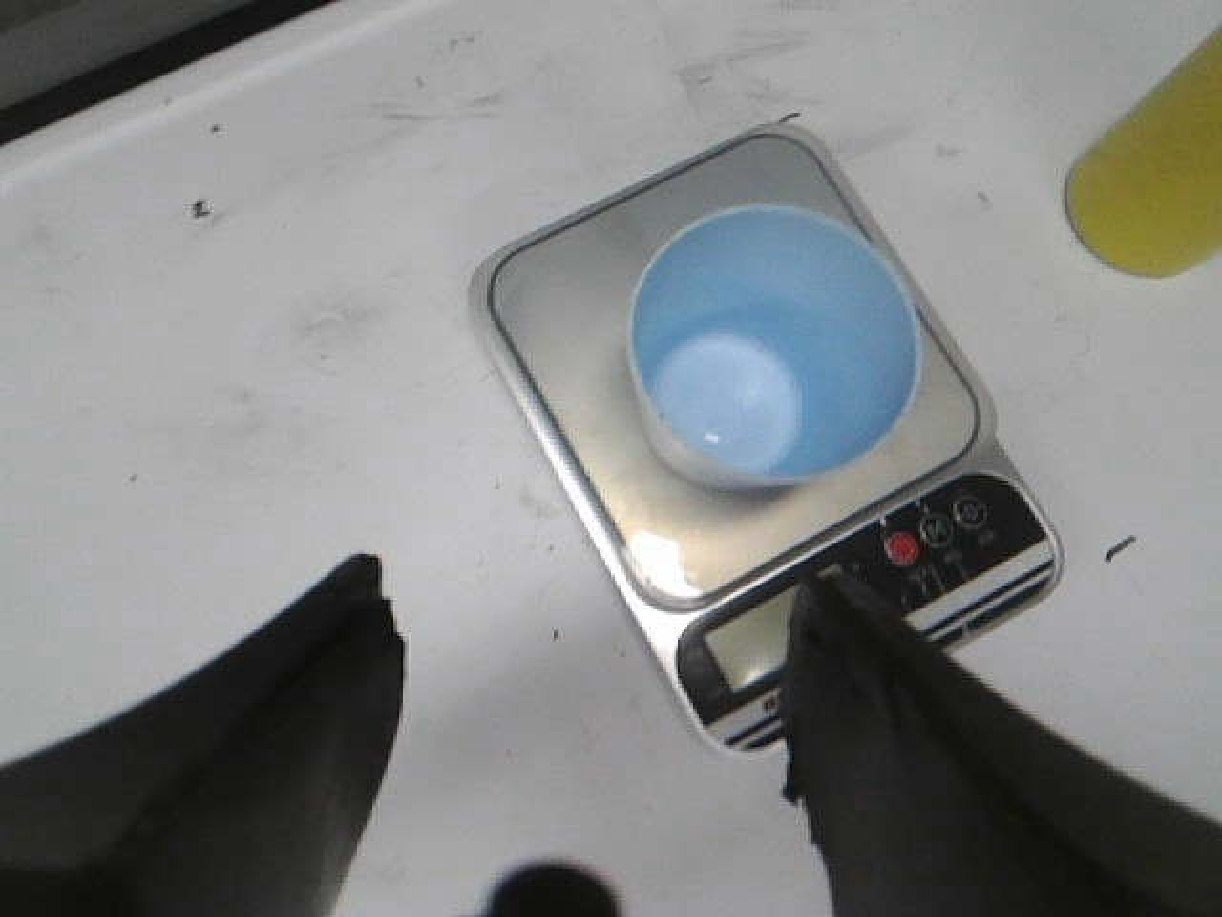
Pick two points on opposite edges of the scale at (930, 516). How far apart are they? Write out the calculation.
Real size ≈ 14.5 cm
Edges: (584, 525), (946, 330)
Apparent size = √((946 - 584)² + (525 - 330)²) = 411 px
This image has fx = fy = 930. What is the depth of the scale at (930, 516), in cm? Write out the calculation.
Depth = focal length · real size / apparent size = 930 · 14.5 / 411 = 32.8 cm
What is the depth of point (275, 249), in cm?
36.6
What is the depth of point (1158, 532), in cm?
35.7
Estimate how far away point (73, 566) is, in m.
0.333
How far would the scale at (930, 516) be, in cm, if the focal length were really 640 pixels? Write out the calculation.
Depth = focal length · real size / apparent size = 640 · 14.5 / 411 = 22.6 cm
